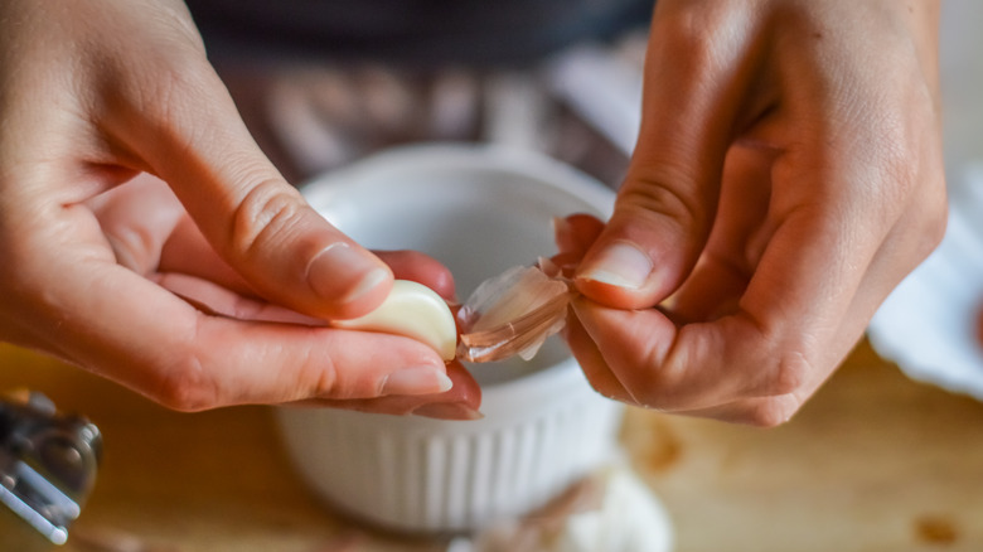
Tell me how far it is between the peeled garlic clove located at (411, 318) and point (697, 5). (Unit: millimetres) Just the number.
80
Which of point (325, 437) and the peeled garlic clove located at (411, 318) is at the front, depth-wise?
peeled garlic clove located at (411, 318)
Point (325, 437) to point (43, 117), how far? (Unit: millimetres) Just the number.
107
